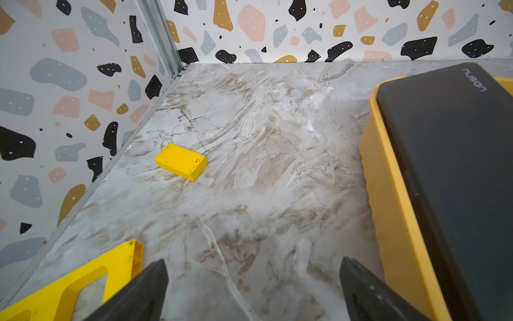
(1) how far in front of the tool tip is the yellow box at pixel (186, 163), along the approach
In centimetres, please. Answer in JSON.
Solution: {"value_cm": 13.7}
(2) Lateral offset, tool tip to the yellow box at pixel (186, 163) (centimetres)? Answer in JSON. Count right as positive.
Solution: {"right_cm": -8.3}
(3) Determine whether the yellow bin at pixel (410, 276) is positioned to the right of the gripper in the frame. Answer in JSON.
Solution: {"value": true}
